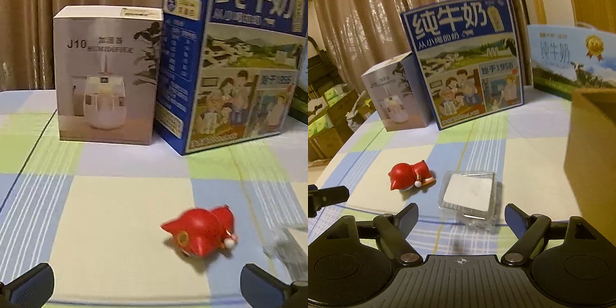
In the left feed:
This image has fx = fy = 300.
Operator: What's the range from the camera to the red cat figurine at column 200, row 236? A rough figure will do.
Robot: 25 cm
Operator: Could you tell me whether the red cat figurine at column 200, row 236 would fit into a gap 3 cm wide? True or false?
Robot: false
